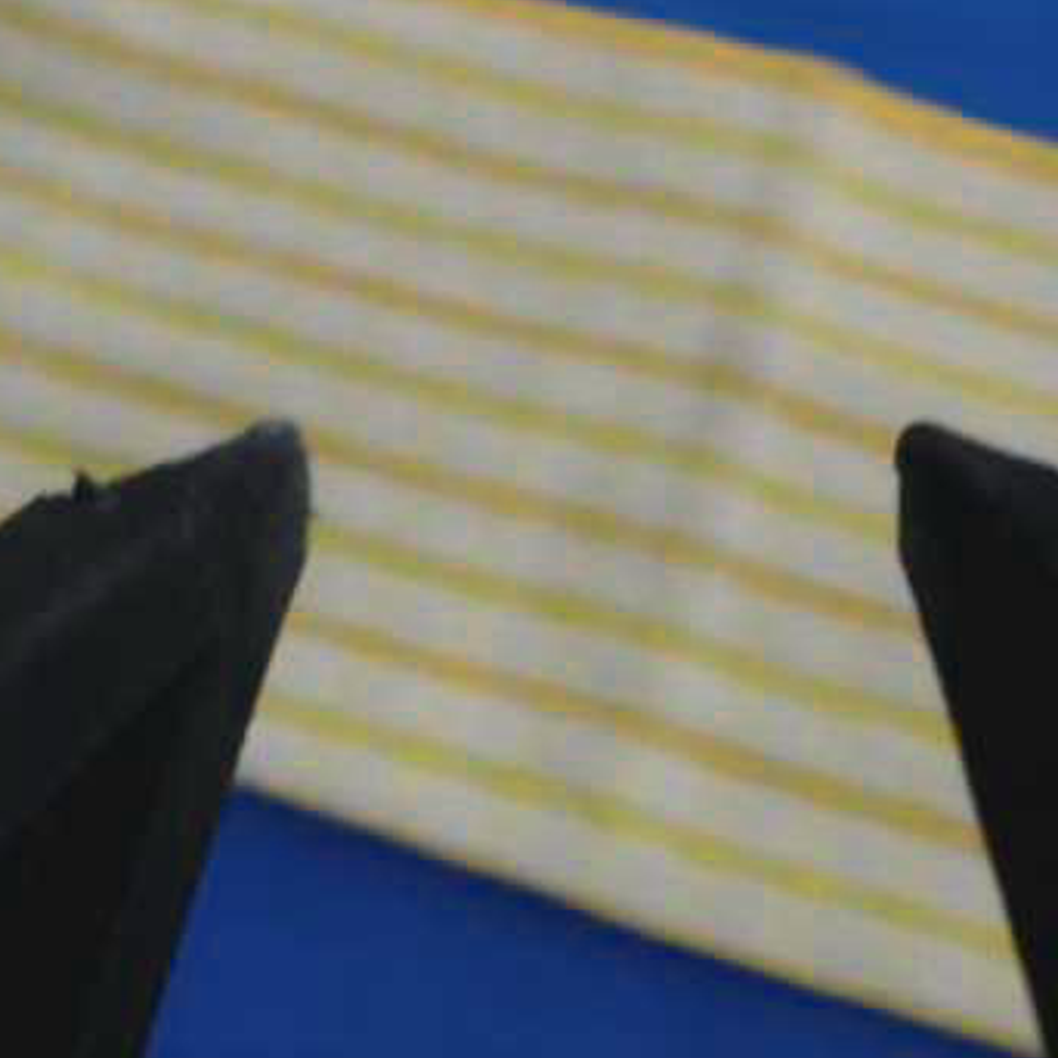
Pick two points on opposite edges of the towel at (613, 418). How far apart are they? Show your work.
Actual size ≈ 13.4 cm
Edges: (477, 867), (728, 44)
Size in pixels = √((728 - 477)² + (867 - 44)²) = 860 px
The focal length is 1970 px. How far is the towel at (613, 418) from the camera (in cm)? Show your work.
Depth = focal length · actual size / size in pixels = 1970 · 13.4 / 860 = 30.7 cm
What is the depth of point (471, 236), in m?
0.299
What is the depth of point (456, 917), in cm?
26.4
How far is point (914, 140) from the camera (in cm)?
30.9
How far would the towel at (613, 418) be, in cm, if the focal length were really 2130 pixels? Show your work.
Depth = focal length · actual size / size in pixels = 2130 · 13.4 / 860 = 33.2 cm
